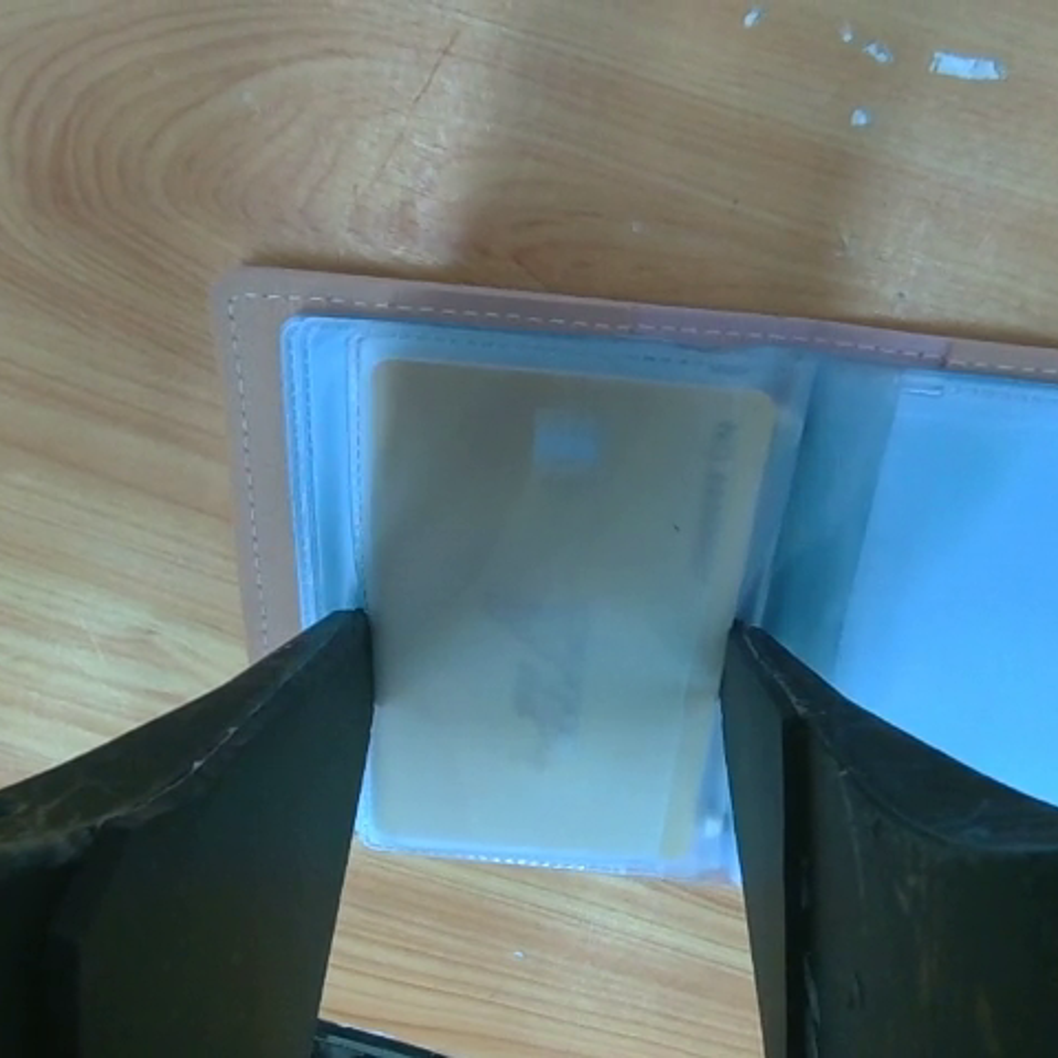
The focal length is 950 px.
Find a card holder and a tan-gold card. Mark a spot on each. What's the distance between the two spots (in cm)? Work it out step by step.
Card holder: pixel (1030, 519), depth ≈ 13.4 cm
Tan-gold card: pixel (556, 530), depth ≈ 13.3 cm
Gap across the image ≈ 6.7 cm
Depth gap = 13.4 - 13.3 = 0.1 cm
Distance = √(gap across the image² + depth gap²) = √(6.7² + 0.1²) = 6.7 cm
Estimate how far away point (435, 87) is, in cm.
12.1
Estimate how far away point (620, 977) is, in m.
0.191
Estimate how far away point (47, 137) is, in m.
0.129
